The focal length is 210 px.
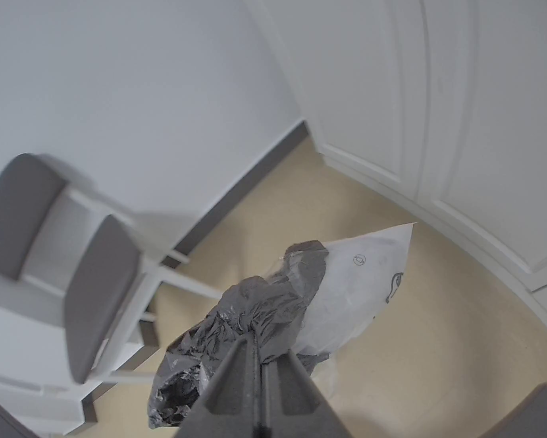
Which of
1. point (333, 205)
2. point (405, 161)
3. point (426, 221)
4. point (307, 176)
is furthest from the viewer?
point (307, 176)

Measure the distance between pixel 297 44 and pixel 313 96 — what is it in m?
0.153

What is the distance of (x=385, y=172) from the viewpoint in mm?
545

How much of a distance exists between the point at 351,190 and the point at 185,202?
0.647 meters

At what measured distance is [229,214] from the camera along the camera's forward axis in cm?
93.4

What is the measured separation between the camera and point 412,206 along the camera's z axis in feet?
1.861

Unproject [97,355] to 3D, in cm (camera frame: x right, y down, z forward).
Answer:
(-37.7, 29.4, 29.3)

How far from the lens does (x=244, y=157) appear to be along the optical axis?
2.771 feet

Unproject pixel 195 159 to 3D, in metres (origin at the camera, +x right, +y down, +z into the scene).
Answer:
(-0.290, -0.222, 0.721)

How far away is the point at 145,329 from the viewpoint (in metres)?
0.730

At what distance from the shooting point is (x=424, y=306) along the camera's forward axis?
454 mm

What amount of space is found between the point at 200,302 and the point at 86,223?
0.529 metres

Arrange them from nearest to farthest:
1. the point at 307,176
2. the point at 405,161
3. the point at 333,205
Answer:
the point at 405,161
the point at 333,205
the point at 307,176

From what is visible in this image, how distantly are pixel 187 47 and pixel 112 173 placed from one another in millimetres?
469

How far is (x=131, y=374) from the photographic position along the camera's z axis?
1.305 feet

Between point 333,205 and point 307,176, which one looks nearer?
point 333,205

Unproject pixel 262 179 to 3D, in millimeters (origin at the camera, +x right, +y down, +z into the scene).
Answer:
(-50, -184, 958)

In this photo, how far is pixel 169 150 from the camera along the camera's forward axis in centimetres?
64.4

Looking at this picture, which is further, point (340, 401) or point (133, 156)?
point (133, 156)

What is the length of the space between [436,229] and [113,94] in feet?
3.401

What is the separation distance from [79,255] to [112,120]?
0.515 metres

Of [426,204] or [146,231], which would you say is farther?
[146,231]

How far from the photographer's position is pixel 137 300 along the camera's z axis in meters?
0.373
